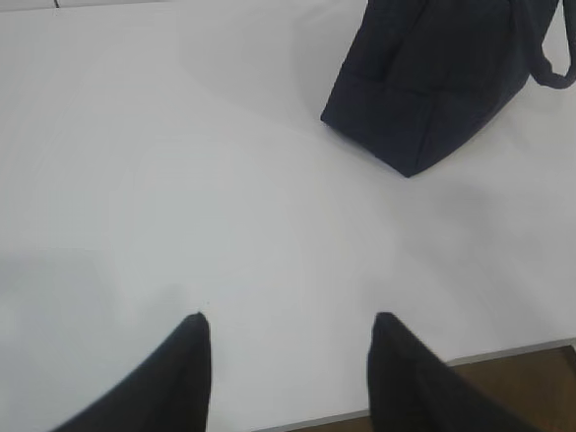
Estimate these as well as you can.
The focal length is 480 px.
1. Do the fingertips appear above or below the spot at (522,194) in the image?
below
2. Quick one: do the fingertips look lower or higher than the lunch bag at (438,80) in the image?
lower
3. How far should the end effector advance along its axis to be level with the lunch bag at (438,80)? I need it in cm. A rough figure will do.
36
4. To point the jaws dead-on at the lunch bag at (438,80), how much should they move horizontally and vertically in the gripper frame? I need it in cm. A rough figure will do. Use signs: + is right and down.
14, -3
